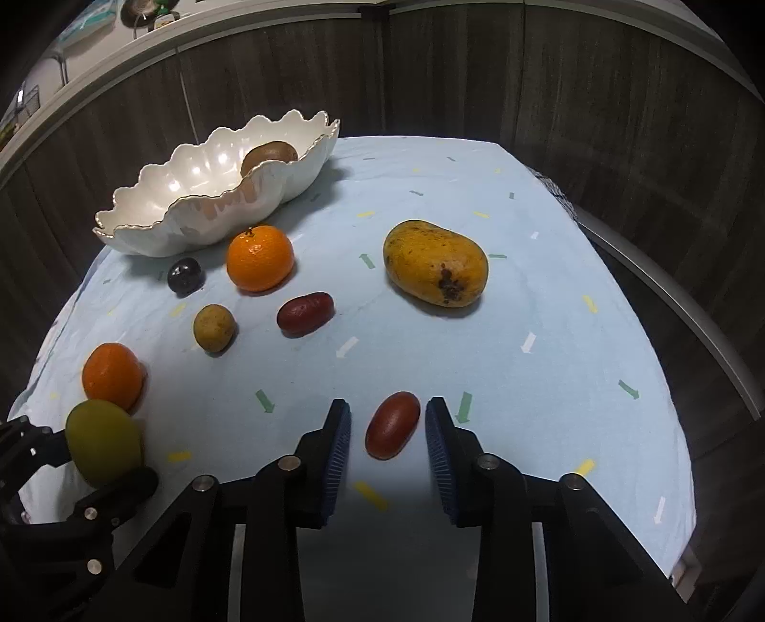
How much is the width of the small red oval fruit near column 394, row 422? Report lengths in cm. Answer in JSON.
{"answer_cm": 1.7}

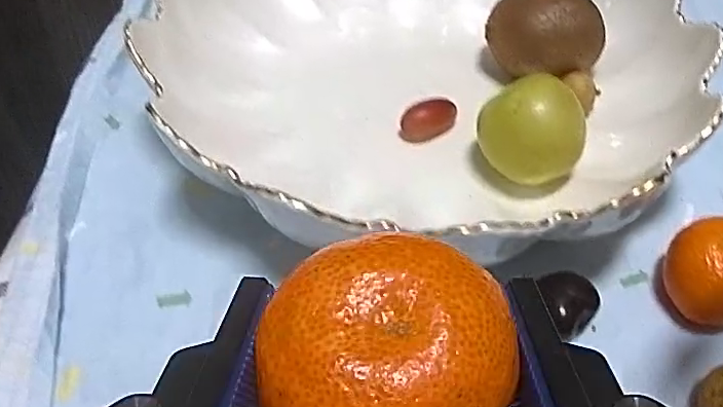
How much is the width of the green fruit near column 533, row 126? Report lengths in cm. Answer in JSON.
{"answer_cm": 4.8}

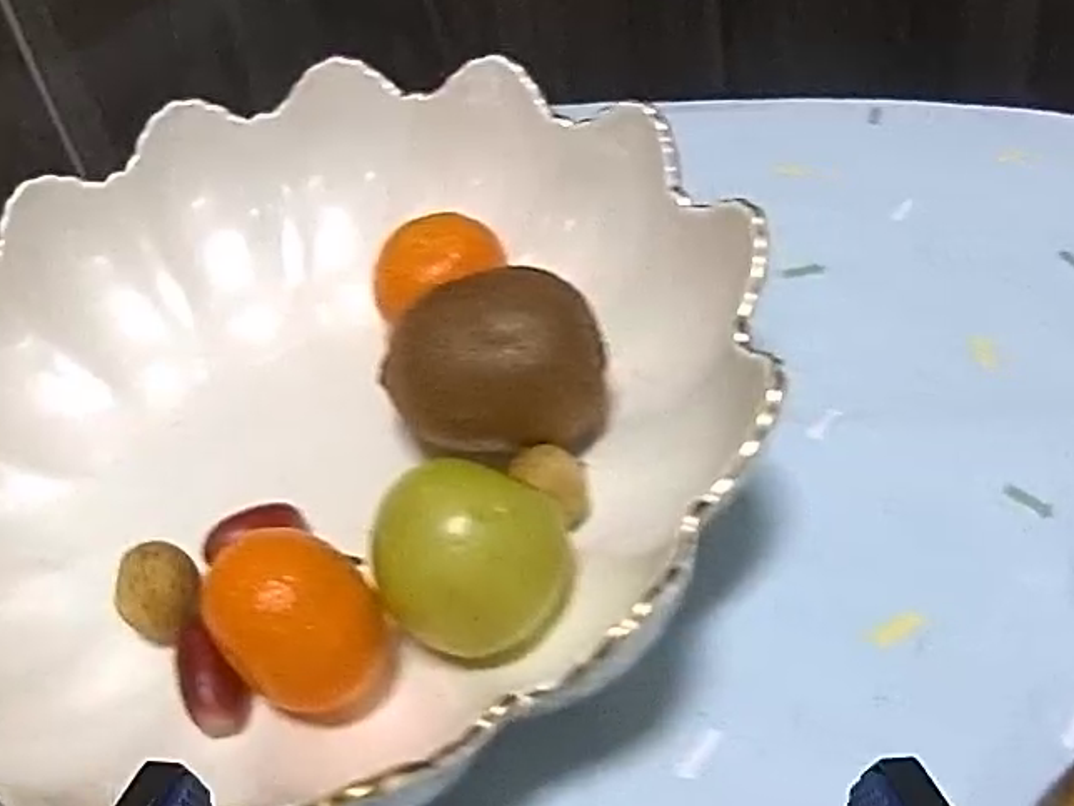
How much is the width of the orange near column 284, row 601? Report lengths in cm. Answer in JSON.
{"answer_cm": 3.8}

